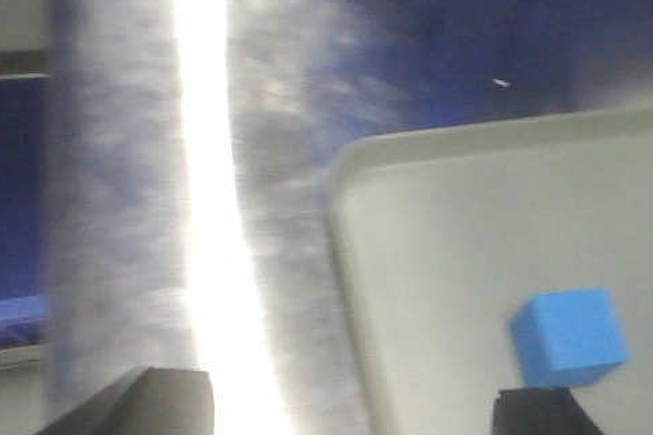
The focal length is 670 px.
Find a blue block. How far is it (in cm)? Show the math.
Pixel: (569, 337)
Endpoints: (518, 352), (618, 324)
Apparent size = √((618 − 518)² + (352 − 324)²) = 104 px
Physical size ≈ 4.6 cm
Depth = focal length × physical size / apparent size = 670 × 4.6 / 104 = 29.6 cm
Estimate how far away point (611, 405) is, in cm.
31.5
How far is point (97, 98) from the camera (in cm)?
36.7
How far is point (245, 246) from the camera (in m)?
0.336
